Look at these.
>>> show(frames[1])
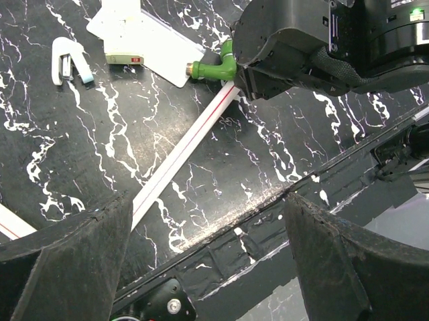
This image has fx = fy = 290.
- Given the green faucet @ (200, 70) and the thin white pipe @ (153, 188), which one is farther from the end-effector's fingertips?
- The green faucet
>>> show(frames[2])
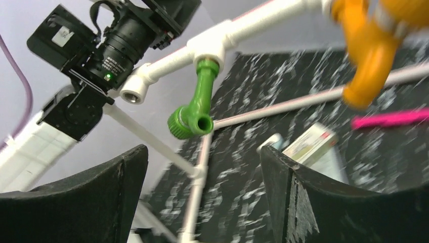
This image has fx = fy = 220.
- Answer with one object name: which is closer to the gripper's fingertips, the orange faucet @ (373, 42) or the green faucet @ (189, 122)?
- The green faucet
